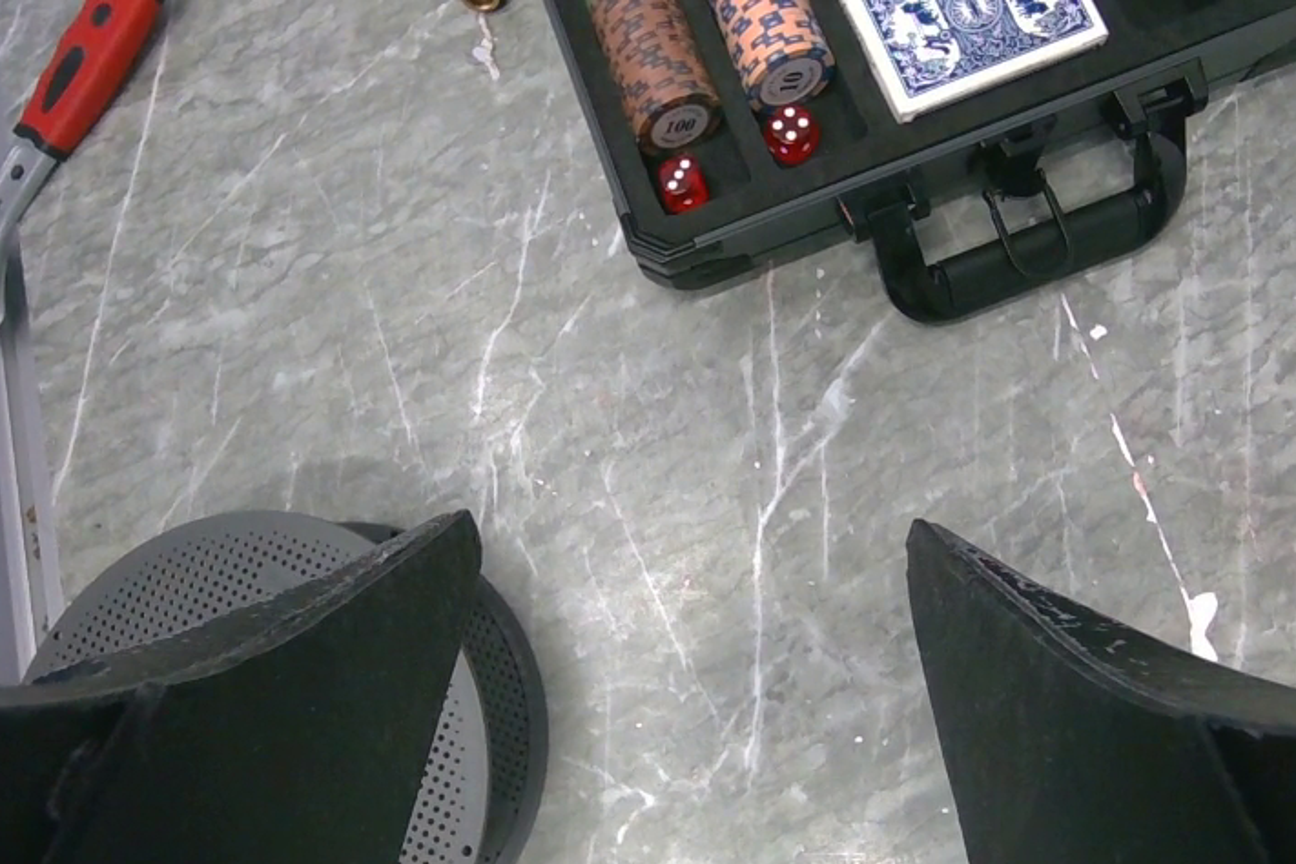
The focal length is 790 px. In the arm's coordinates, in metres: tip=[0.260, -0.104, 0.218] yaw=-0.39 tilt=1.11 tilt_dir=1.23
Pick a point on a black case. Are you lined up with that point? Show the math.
Black case: at (1187, 46)
Going straight down, the gripper lands at: (749, 585)
Gap right in the picture ≈ 0.180 m
Gap up in the picture ≈ 0.214 m
Picture right, in the arm's axes = (cos(yaw), sin(yaw)) = (cos(-0.39), sin(-0.39)) = (0.925, -0.380)
Picture up, in the arm's axes = (-sin(yaw), cos(yaw)) = (0.380, 0.925)
Move = gap right · picture right + gap up · picture up = 0.180 · (0.925, -0.380) + 0.214 · (0.380, 0.925) = (0.248, 0.130) m
New position = tip + move = (0.260, -0.104) + (0.248, 0.130) = (0.508, 0.026) m
Length of the move = √(0.248² + 0.130²) = 0.280 m
Lined up (within 0.02 m)? 0.280 ≥ 0.02, so no
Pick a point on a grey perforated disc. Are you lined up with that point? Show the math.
Grey perforated disc: at (221, 564)
Going straight down, the gripper lands at: (749, 585)
Gap right in the picture ≈ -0.205 m
Gap up in the picture ≈ 0.003 m
Picture right, in the arm's axes = (cos(yaw), sin(yaw)) = (cos(-0.39), sin(-0.39)) = (0.925, -0.380)
Picture up, in the arm's axes = (-sin(yaw), cos(yaw)) = (0.380, 0.925)
Move = gap right · picture right + gap up · picture up = -0.205 · (0.925, -0.380) + 0.003 · (0.380, 0.925) = (-0.188, 0.081) m
New position = tip + move = (0.260, -0.104) + (-0.188, 0.081) = (0.072, -0.023) m
Length of the move = √((-0.188)² + 0.081²) = 0.205 m
Lined up (within 0.02 m)? 0.205 ≥ 0.02, so no
